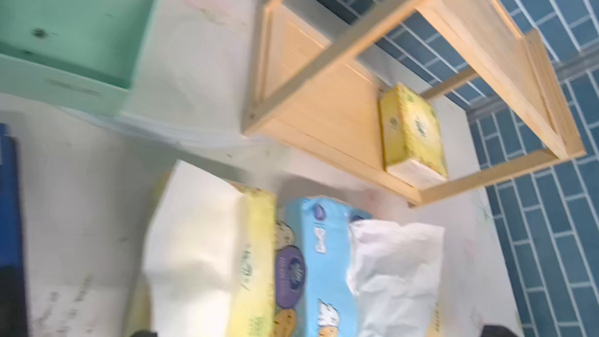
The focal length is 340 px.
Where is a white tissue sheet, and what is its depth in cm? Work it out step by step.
Position in the image: (394, 253)
Opposite edges: (349, 287), (438, 290)
Size in the image = √((438 - 349)² + (290 - 287)²) = 89 px
Actual size ≈ 8.7 cm
Depth = focal length × actual size / size in the image = 340 × 8.7 / 89 = 33.2 cm
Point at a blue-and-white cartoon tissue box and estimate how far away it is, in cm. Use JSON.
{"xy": [314, 319], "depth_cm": 27.3}
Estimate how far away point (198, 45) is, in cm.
34.9
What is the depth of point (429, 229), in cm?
35.6
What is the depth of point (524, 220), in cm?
76.7
